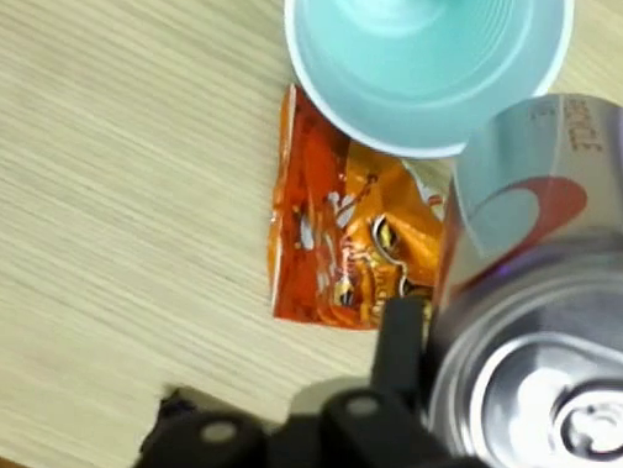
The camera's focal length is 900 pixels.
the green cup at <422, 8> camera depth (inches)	15.6
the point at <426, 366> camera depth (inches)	5.6
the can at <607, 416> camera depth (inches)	5.3
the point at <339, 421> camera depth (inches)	4.6
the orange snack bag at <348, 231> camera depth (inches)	15.0
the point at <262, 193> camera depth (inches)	17.1
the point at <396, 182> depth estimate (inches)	14.9
